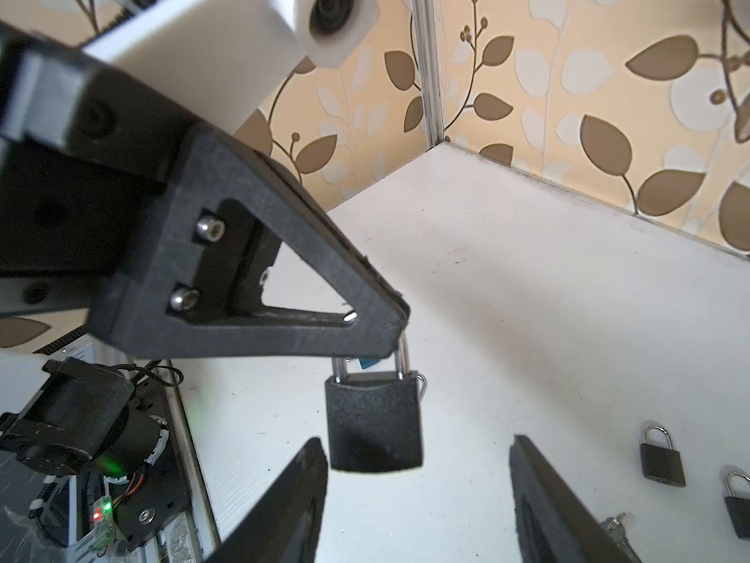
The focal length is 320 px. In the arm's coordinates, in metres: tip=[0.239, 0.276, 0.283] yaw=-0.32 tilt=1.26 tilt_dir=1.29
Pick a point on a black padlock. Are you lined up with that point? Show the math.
Black padlock: pixel (371, 401)
Where the gripper would land if it went straight down: (418, 461)
Error right in the image ≈ -0.013 m
Error up in the image ≈ 0.013 m
Image right, in the arm's axes = (cos(yaw), sin(yaw)) = (cos(-0.32), sin(-0.32)) = (0.949, -0.315)
Image up, in the arm's axes = (-sin(yaw), cos(yaw)) = (0.315, 0.949)
Move = error right * image right + error up * image up = -0.013 * (0.949, -0.315) + 0.013 * (0.315, 0.949) = (-0.008, 0.016) m
Target = tip + move = (0.239, 0.276) + (-0.008, 0.016) = (0.231, 0.292) m
Length of the move = sqrt((-0.008)^2 + 0.016^2) = 0.018 m
Lined up (within 0.02 m)? 0.018 < 0.02, so yes
